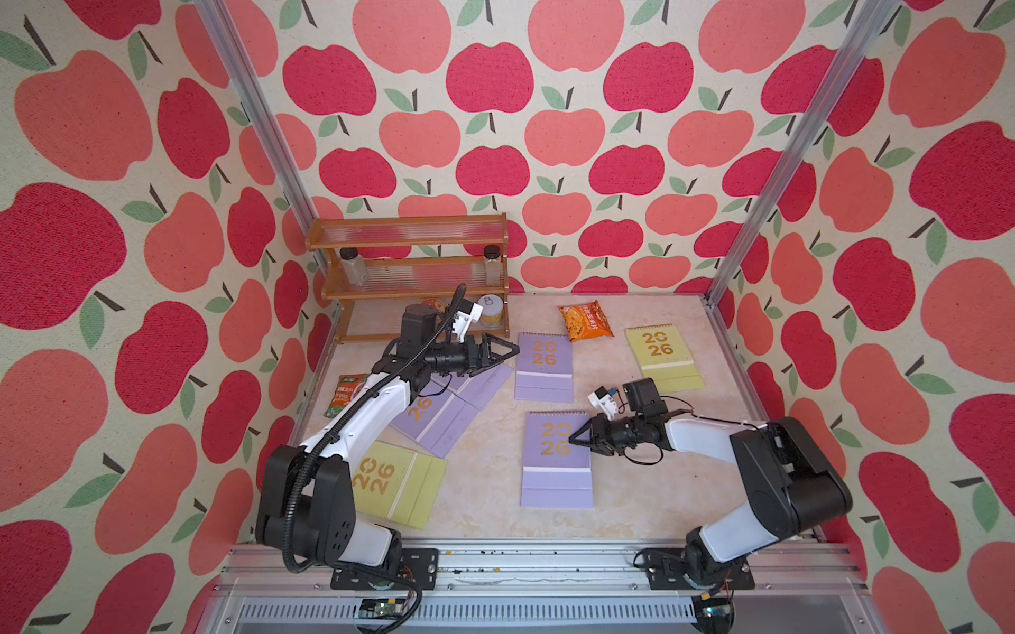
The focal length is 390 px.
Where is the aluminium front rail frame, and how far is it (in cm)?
(588, 585), 74.4 cm
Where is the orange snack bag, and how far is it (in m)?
(584, 321), 1.107 m
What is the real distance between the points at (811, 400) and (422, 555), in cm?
89.9
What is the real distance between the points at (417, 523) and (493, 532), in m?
0.160
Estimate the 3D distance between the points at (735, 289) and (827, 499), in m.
0.833
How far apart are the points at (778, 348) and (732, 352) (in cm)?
18.5
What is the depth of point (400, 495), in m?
0.840
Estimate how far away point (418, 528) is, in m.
0.804
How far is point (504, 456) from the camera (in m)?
0.903
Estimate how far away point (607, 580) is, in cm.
74.5
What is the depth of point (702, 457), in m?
0.897
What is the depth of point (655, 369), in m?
1.061
